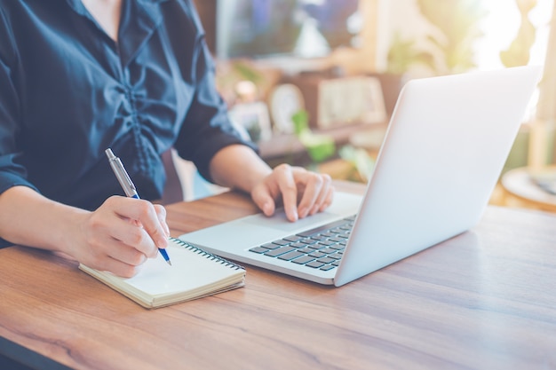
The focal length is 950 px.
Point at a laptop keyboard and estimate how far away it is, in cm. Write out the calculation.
Pixel: (312, 246)
Opposite edges: (250, 251), (348, 237)
Apparent size = sqrt((348 - 250)^2 + (251 - 237)^2) = 99 px
Actual size: about 10.5 cm
Depth = focal length * actual size / apparent size = 950 * 10.5 / 99 = 100.8 cm
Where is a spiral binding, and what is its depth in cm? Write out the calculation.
Pixel: (207, 254)
Opposite edges: (169, 238), (244, 269)
Apparent size = sqrt((244 - 169)^2 + (269 - 238)^2) = 81 px
Actual size: about 8.3 cm
Depth = focal length * actual size / apparent size = 950 * 8.3 / 81 = 97.3 cm
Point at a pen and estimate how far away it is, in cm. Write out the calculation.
Pixel: (128, 186)
Opposite edges: (107, 149), (170, 265)
Apparent size = sqrt((170 - 107)^2 + (265 - 149)^2) = 132 px
Actual size: about 13.6 cm
Depth = focal length * actual size / apparent size = 950 * 13.6 / 132 = 97.9 cm
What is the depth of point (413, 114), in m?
0.872
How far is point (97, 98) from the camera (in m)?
1.213
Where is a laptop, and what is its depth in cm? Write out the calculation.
Pixel: (401, 184)
Opposite edges: (259, 266), (539, 74)
Apparent size = sqrt((539 - 259)^2 + (266 - 74)^2) = 340 px
Actual size: about 34.6 cm
Depth = focal length * actual size / apparent size = 950 * 34.6 / 340 = 96.7 cm
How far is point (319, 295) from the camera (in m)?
0.909
